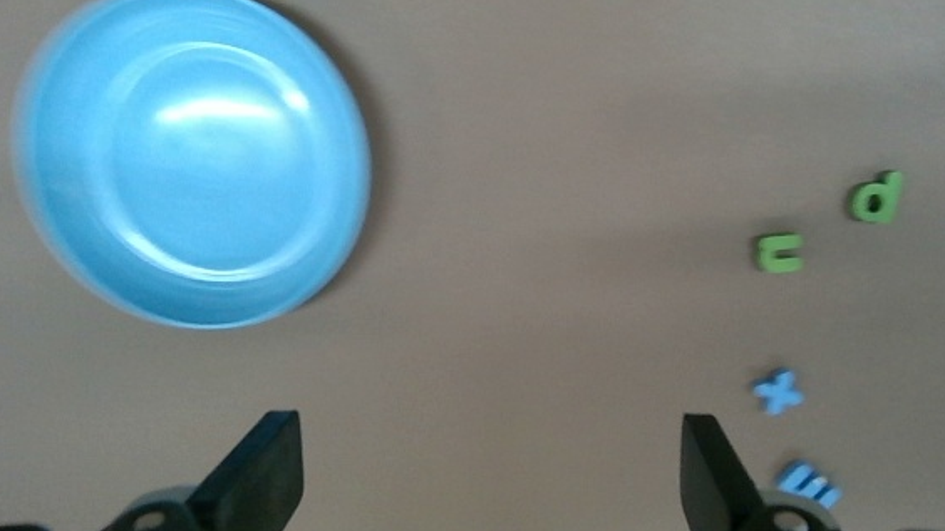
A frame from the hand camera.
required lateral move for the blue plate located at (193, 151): left
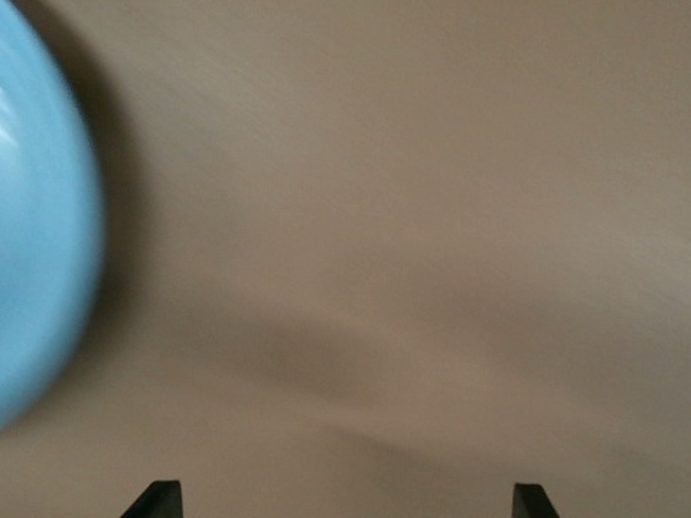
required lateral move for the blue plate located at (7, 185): left
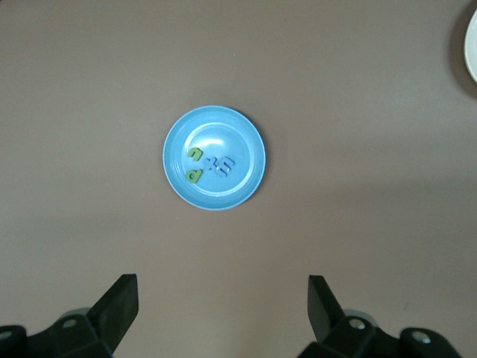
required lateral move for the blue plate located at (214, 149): left
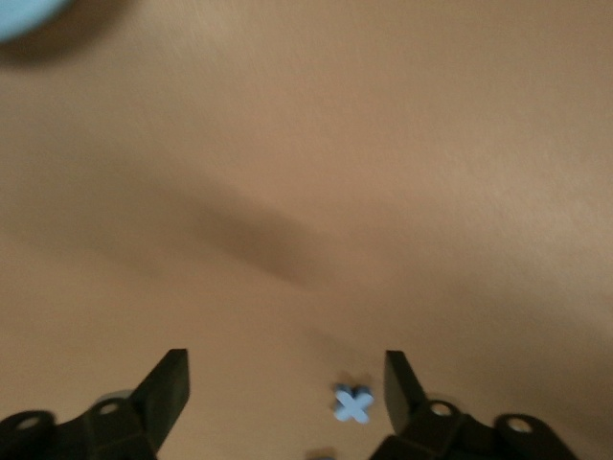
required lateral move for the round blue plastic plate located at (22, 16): left
